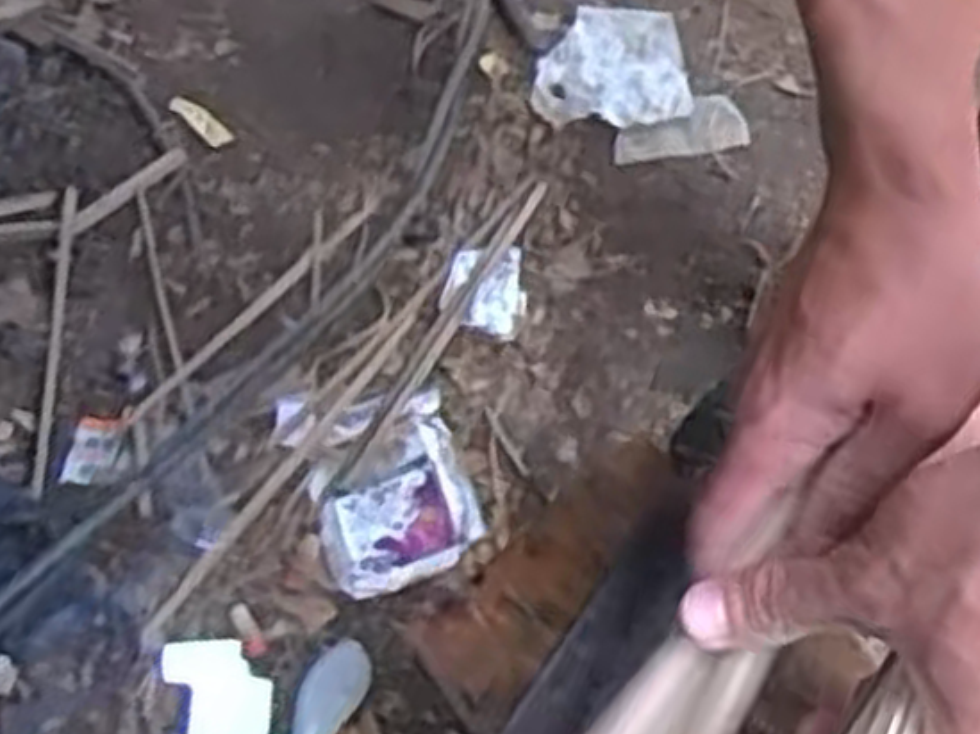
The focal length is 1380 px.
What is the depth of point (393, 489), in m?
0.736
